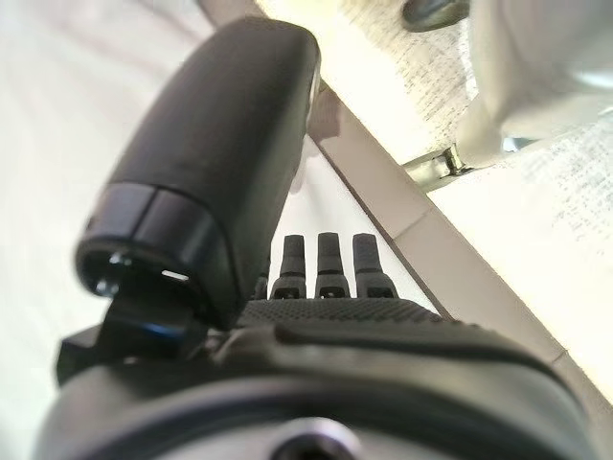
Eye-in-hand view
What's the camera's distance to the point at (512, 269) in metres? 0.549
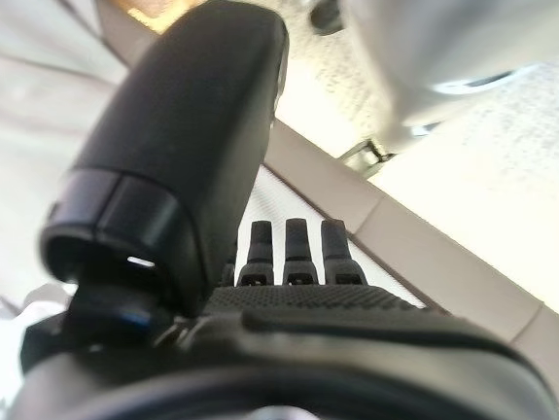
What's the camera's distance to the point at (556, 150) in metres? 0.543
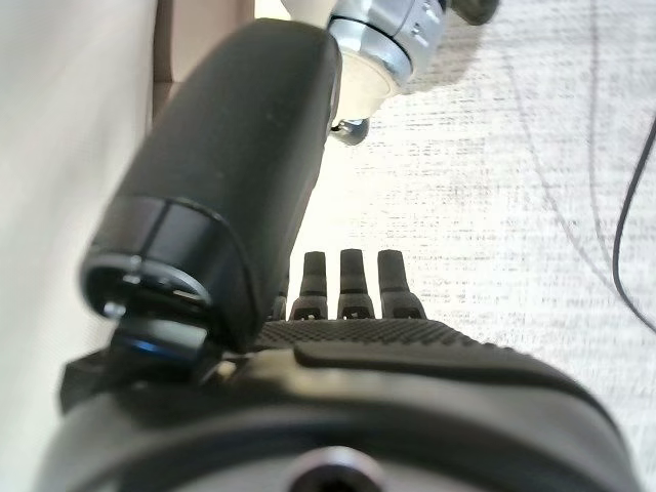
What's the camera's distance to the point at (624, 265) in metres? 0.511
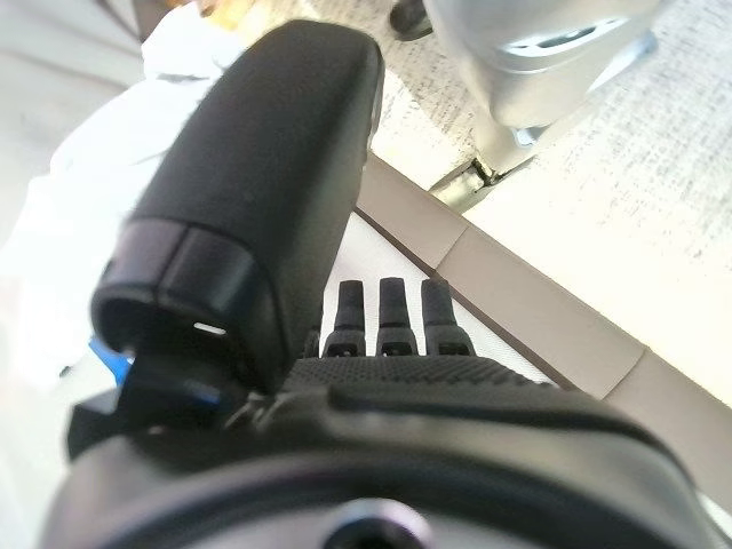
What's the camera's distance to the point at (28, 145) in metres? 0.408
